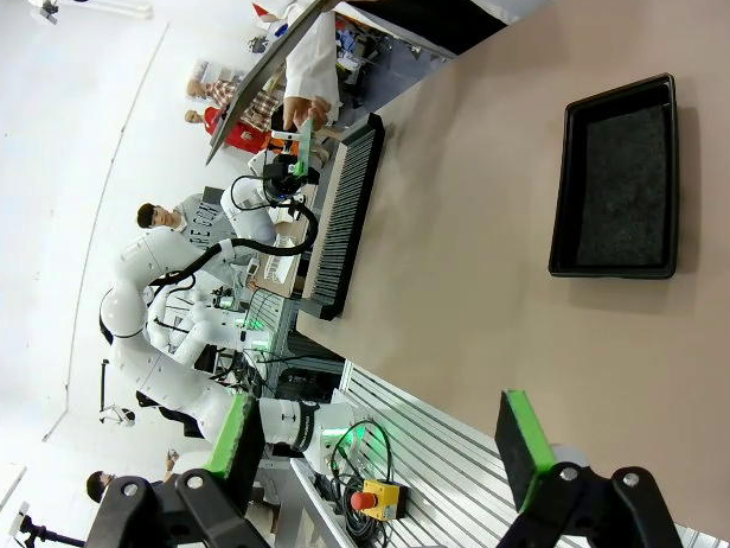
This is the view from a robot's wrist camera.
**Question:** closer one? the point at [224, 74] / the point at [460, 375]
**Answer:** point at [460, 375]

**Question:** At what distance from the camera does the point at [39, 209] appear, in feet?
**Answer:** 13.5

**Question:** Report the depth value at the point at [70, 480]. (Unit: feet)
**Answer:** 10.4

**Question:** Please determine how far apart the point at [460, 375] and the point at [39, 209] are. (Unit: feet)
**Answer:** 18.2

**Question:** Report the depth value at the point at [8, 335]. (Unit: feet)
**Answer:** 13.2

